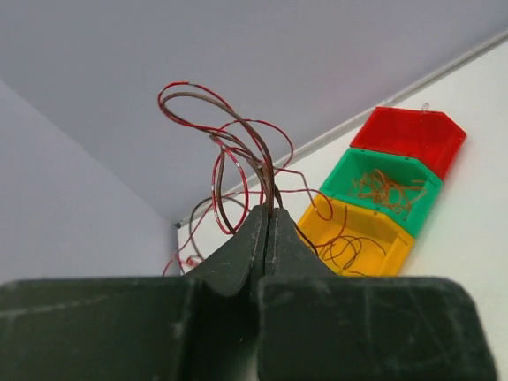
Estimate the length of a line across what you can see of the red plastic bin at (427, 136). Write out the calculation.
Actual size ~ 17.8 cm
Opposite edges: (369, 119), (457, 151)
Apparent size = sqrt((457 - 369)**2 + (151 - 119)**2) = 94 px
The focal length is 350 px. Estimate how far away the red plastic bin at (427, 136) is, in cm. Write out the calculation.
Depth = focal length * actual size / apparent size = 350 * 17.8 / 94 = 66.3 cm
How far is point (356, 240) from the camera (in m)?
0.617
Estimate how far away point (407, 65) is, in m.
0.821
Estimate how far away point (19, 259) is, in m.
0.438
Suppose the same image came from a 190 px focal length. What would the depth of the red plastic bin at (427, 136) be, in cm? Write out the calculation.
Depth = focal length * actual size / apparent size = 190 * 17.8 / 94 = 36.0 cm
